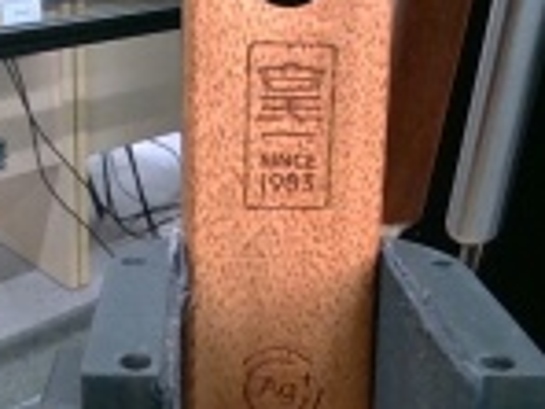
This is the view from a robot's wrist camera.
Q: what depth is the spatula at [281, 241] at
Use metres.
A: 0.099 metres.
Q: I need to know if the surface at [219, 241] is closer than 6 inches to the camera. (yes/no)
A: Yes.
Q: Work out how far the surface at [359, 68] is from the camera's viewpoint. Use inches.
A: 3.9 inches.
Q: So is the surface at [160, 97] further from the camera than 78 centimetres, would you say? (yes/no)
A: Yes.
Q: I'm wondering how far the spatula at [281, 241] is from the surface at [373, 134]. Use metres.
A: 0.017 metres.
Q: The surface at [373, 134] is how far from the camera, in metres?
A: 0.099 metres.
